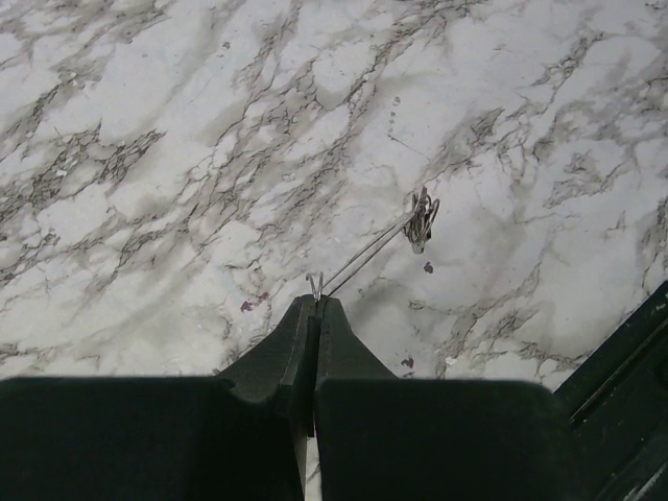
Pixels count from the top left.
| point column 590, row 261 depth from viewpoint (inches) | 13.8 |
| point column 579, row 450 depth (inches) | 12.5 |
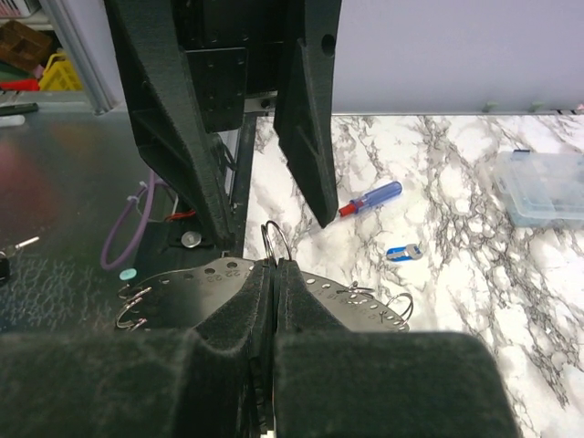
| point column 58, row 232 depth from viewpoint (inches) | 21.9 |
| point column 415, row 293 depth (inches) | 19.1 |
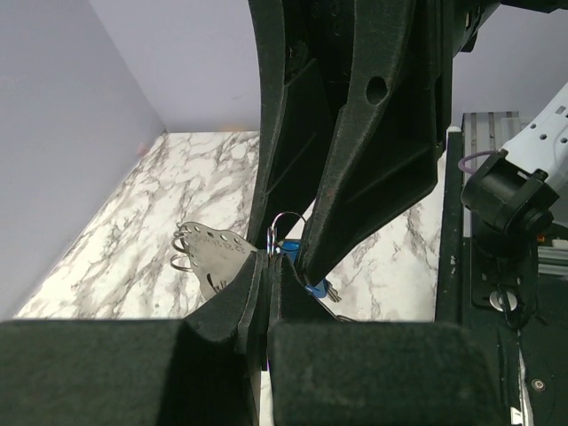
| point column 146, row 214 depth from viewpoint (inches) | 28.7 |
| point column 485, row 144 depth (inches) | 24.4 |
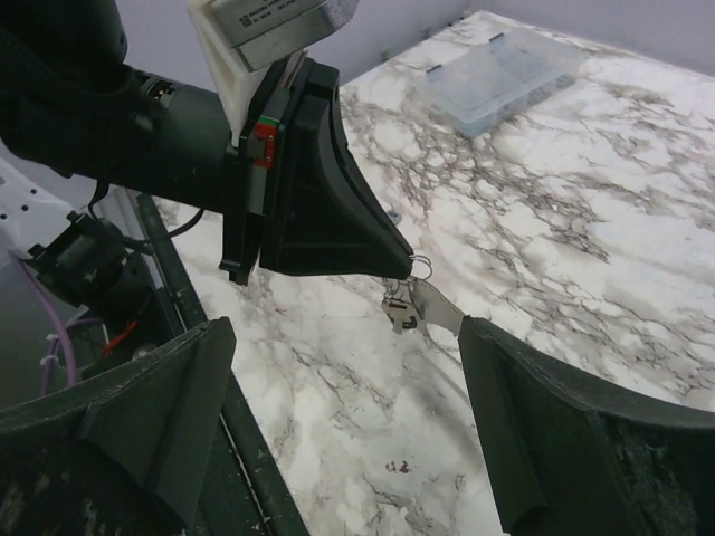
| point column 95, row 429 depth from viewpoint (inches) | 2.9 |
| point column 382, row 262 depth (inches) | 9.8 |
